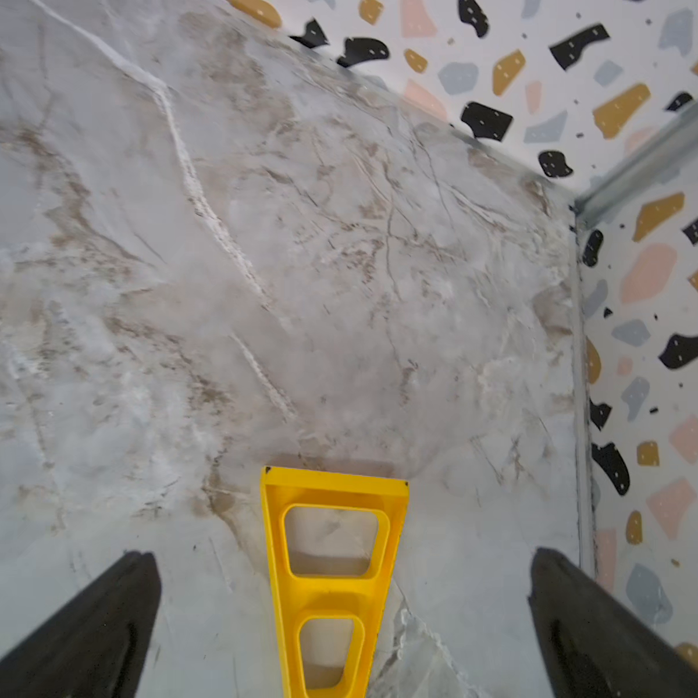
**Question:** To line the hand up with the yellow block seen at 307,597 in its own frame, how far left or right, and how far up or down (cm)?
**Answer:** It's 2.2 centimetres to the left and 13.0 centimetres down in the gripper's frame.

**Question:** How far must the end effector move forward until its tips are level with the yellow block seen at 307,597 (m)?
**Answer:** 0.076 metres along the approach axis.

